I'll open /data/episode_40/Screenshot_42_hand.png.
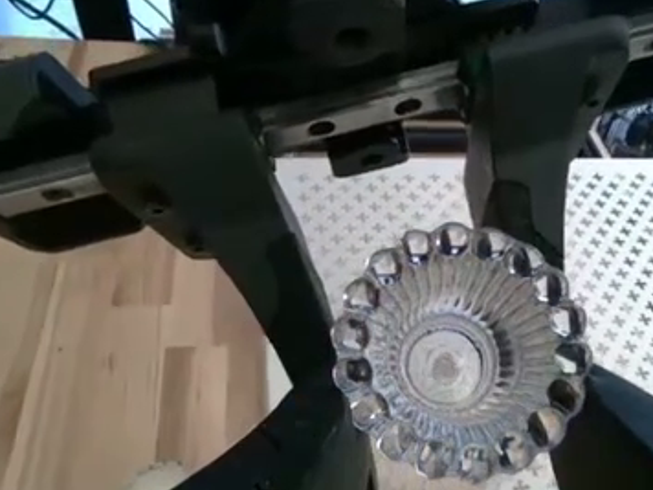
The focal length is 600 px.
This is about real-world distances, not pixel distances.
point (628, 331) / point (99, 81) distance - 27.4 centimetres.
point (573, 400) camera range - 8.0 centimetres.
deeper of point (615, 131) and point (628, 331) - Point (615, 131).
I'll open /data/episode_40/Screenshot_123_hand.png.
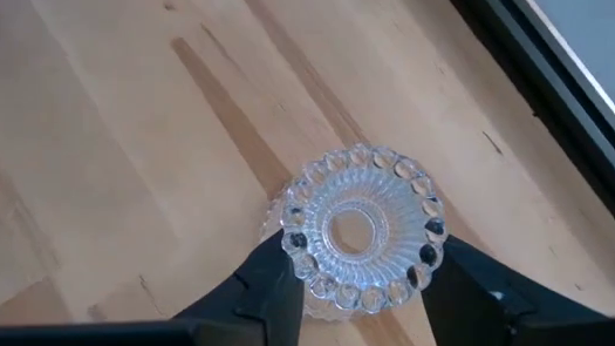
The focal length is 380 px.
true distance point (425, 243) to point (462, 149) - 11.3 centimetres.
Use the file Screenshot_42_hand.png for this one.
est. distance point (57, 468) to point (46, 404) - 4.9 centimetres.
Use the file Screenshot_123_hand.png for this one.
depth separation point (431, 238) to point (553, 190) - 9.9 centimetres.
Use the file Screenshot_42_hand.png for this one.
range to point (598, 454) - 7.4 centimetres.
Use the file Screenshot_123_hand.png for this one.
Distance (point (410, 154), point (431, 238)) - 10.3 centimetres.
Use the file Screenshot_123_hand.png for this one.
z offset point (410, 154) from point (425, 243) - 9.5 centimetres.
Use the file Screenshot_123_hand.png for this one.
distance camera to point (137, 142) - 17.7 centimetres.
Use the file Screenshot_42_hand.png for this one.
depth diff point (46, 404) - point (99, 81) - 30.3 centimetres.
